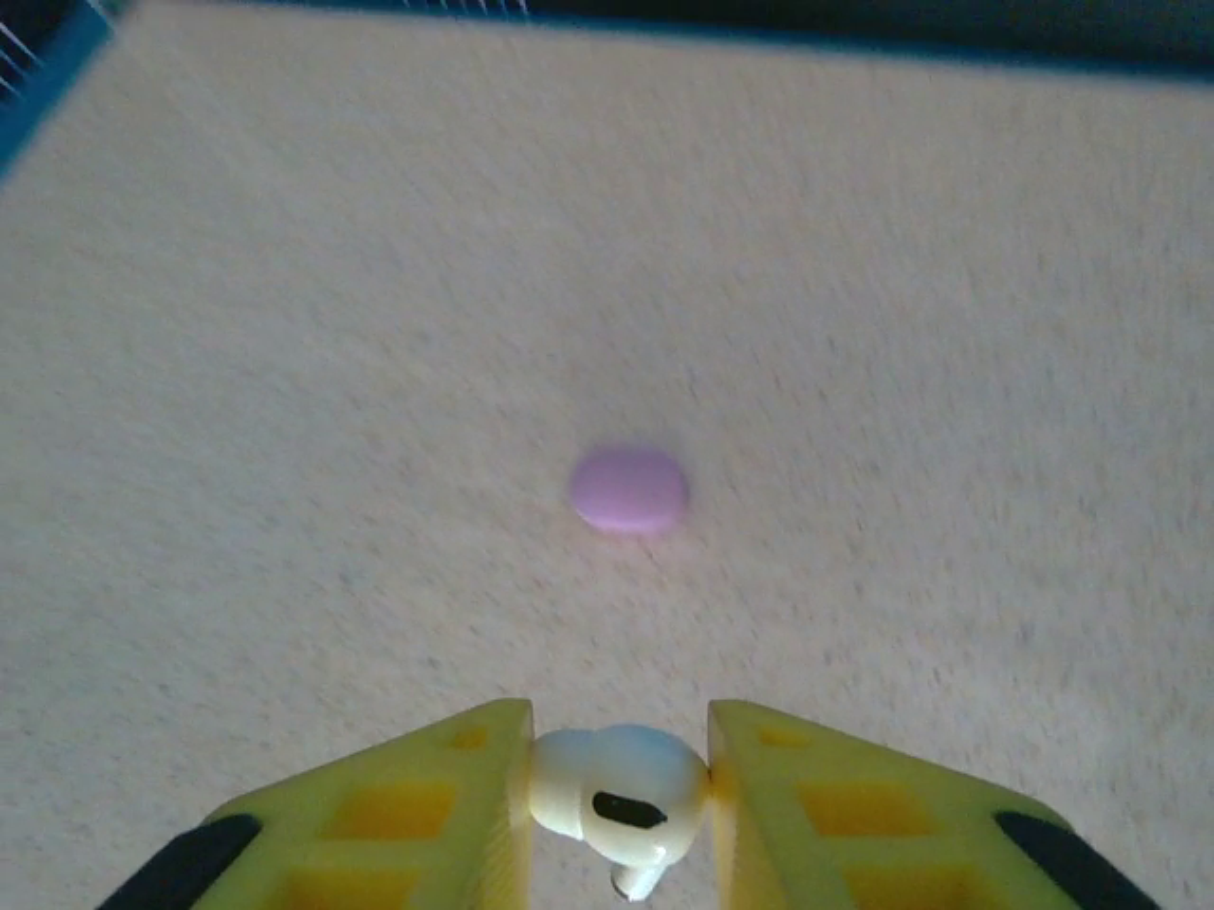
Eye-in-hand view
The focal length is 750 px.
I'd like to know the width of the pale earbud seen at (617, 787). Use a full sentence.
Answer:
A grasp on the pale earbud seen at (617, 787) requires a jaw opening of about 0.8 inches.
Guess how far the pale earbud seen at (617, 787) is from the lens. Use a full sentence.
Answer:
The camera is separated from the pale earbud seen at (617, 787) by 3.3 inches.
